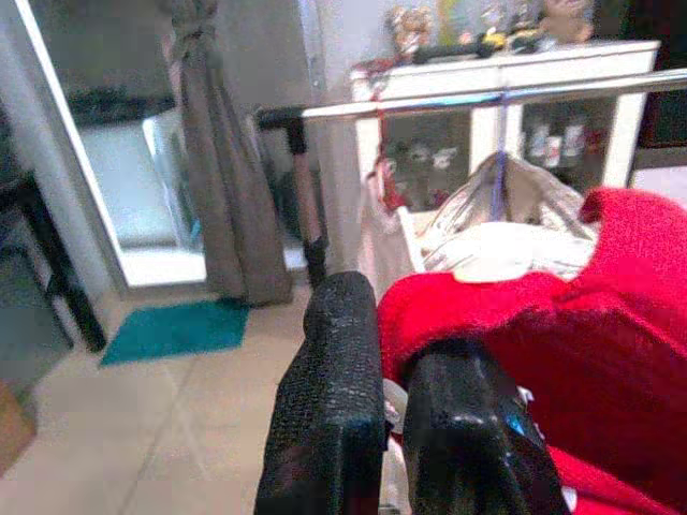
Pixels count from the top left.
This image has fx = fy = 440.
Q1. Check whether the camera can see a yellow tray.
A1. no

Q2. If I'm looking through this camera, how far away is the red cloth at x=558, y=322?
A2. From the lens, the red cloth at x=558, y=322 is about 7.1 cm away.

